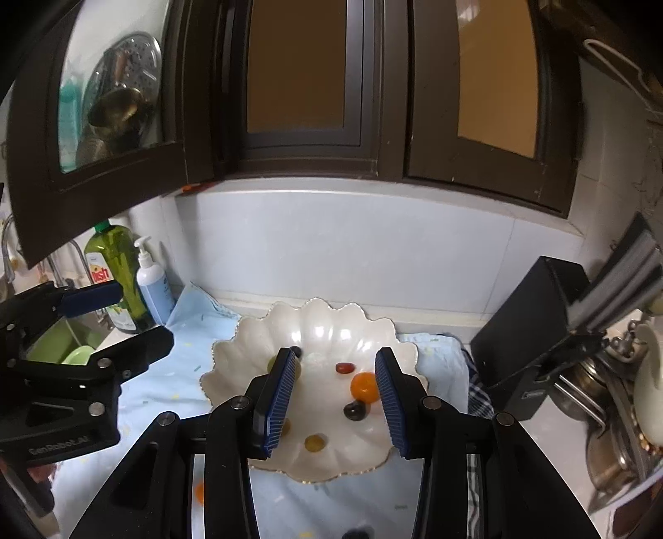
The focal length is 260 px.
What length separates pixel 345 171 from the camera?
40.8cm

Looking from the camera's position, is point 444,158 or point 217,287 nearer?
point 444,158

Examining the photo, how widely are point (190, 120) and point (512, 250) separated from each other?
541mm

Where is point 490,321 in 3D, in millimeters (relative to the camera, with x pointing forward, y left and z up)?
(347, -244, -57)

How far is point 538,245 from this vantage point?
1.055ft

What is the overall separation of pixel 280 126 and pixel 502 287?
504mm

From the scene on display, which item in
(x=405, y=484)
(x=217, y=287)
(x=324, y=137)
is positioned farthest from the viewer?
(x=217, y=287)

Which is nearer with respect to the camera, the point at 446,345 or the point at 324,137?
the point at 446,345

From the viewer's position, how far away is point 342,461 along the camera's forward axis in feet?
0.77

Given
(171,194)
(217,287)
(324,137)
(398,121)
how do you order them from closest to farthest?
(398,121) → (171,194) → (324,137) → (217,287)

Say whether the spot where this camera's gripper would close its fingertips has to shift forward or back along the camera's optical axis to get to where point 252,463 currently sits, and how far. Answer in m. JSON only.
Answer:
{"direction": "forward", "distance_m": 0.065}

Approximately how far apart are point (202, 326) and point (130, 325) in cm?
16.9

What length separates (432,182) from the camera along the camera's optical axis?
1.192 ft

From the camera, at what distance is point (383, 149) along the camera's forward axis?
34.9 centimetres

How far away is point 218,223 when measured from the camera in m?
0.38

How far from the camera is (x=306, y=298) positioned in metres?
0.44

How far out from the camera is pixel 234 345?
346mm

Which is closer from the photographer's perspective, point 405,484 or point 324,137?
point 405,484

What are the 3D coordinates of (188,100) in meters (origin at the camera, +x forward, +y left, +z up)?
(0.259, 0.219, 0.277)

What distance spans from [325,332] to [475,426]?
349 mm

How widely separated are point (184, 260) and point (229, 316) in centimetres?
14.0

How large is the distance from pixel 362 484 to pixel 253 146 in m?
0.58

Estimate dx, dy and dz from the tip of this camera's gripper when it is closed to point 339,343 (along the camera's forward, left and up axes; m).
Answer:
(0.270, -0.005, -0.054)

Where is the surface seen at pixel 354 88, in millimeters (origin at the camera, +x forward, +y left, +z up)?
(358, -34, 352)

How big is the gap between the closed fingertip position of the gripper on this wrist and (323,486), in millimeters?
215

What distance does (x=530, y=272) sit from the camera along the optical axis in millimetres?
248

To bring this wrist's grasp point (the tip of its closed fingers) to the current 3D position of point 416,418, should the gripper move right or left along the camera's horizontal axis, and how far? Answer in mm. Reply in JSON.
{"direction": "right", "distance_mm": 26}
